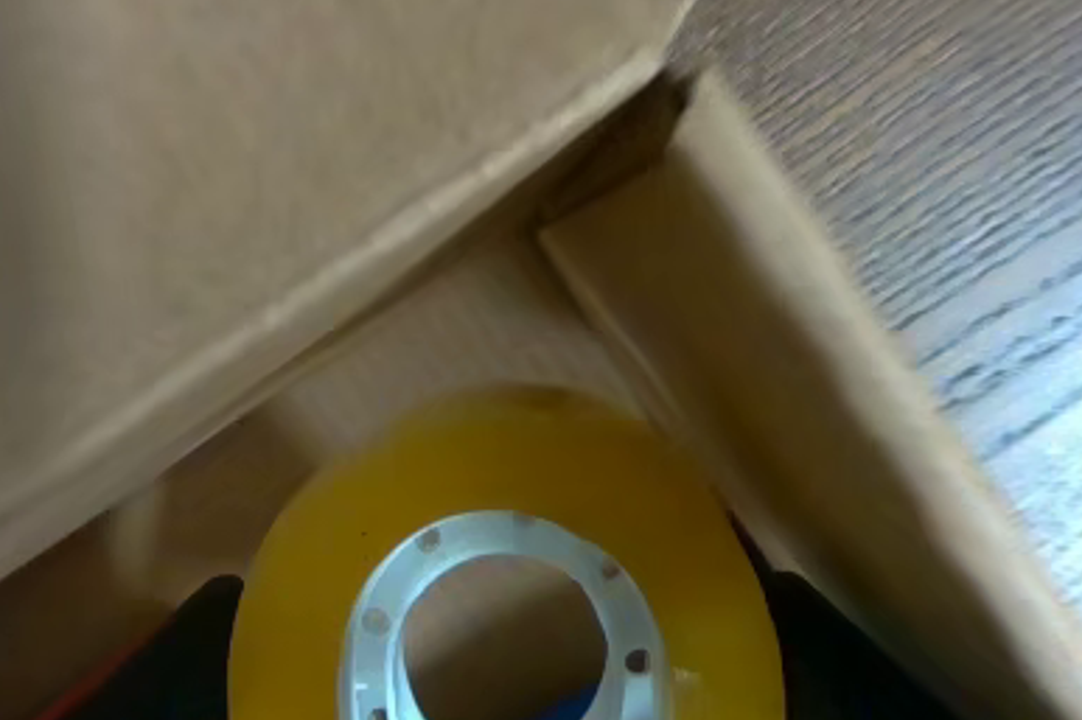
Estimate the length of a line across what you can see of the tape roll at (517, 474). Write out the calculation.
Physical span ≈ 4.5 cm
Edge pixels: (245, 595), (761, 595)
Span in pixels = 761 − 245 = 516 px
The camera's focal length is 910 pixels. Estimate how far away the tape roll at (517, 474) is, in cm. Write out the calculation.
Depth = focal length × physical span ÷ span in pixels = 910 × 4.5 ÷ 516 = 7.9 cm
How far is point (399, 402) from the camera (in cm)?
15.1
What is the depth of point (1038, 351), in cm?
15.8
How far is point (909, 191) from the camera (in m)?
0.156
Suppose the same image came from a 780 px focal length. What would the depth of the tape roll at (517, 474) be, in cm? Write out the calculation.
Depth = focal length × physical span ÷ span in pixels = 780 × 4.5 ÷ 516 = 6.8 cm
